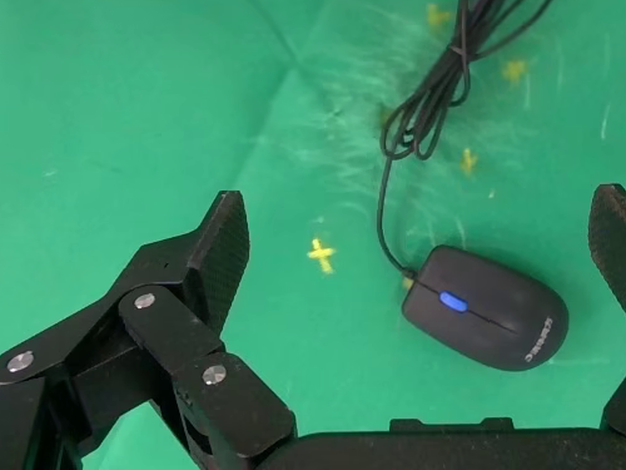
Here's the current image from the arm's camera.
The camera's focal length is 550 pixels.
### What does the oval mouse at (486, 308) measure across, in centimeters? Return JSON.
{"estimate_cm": 6}

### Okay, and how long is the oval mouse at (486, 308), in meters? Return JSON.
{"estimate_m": 0.10}

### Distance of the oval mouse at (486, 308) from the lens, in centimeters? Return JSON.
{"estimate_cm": 31}

